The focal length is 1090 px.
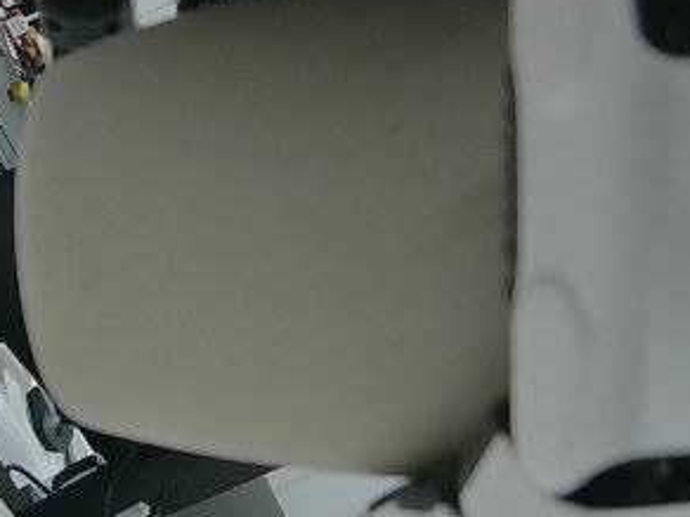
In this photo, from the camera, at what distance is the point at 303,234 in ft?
0.34

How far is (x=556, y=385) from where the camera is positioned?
86 millimetres

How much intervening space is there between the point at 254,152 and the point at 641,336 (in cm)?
4.2

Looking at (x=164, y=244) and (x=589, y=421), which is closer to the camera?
(x=589, y=421)

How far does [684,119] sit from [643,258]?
1.0 centimetres

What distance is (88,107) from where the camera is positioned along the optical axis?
11.2 centimetres

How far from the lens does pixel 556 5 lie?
0.08m

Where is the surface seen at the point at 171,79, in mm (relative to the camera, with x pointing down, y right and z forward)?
(-18, -18, 110)

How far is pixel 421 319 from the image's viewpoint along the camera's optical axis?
0.343 feet

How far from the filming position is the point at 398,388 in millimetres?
107

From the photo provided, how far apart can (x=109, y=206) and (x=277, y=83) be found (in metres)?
0.02

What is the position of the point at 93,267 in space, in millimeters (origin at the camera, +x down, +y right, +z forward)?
(1, -26, 111)

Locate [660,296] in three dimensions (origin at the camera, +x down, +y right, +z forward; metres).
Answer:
(0.003, 0.022, 0.080)

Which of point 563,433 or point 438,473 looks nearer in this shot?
point 563,433

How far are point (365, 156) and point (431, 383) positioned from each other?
0.02 metres

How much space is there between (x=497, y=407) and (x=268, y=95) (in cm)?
3.7

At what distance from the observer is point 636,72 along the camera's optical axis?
7.5 centimetres

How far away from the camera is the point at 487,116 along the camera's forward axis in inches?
3.99

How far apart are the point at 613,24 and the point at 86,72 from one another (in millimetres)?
60

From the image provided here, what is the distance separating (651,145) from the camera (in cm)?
7.6

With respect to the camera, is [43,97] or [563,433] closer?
[563,433]
